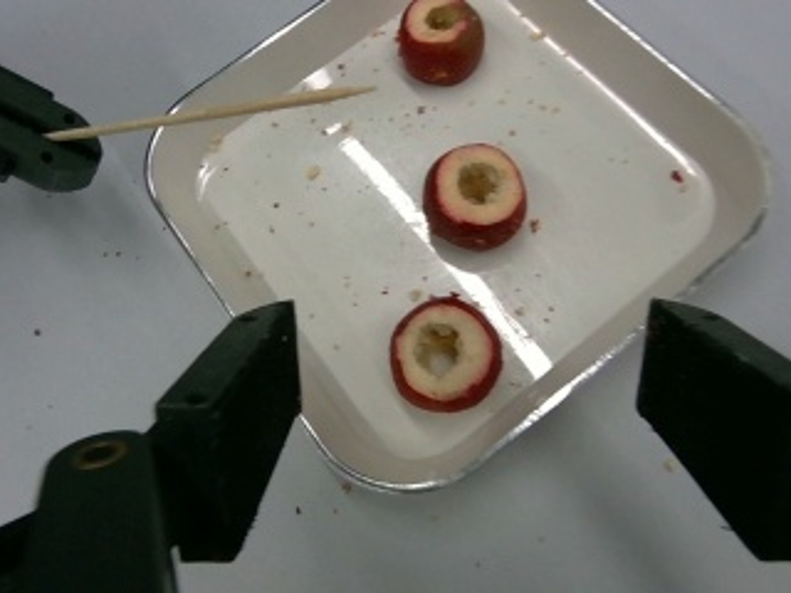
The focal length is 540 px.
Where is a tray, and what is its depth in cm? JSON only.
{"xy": [285, 189], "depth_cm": 18.1}
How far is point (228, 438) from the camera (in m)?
0.070
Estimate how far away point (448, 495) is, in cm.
15.0
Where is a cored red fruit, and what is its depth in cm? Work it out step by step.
Position in the image: (446, 352)
Opposite edges: (446, 297), (446, 411)
Size in the image = 411 - 297 = 114 px
True size ~ 2.9 cm
Distance from the camera = focal length * true size / size in the image = 540 * 2.9 / 114 = 13.7 cm
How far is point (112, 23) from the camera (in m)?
0.217
